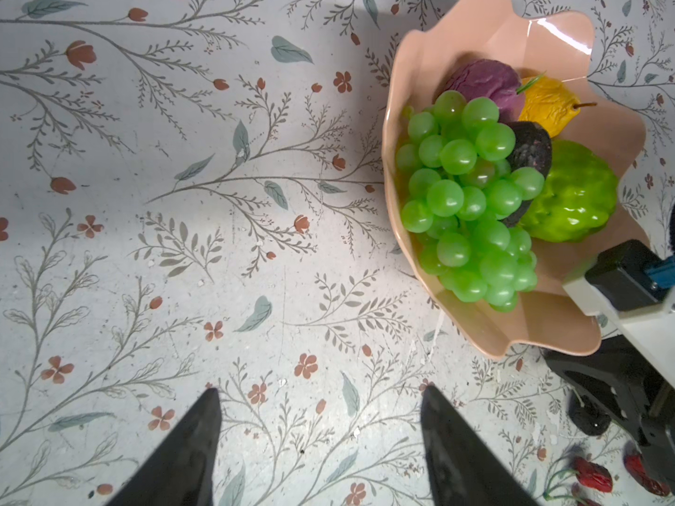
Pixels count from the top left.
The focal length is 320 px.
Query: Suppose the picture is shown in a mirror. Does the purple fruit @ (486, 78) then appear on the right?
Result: No.
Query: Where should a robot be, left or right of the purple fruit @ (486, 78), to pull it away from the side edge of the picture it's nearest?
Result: Left.
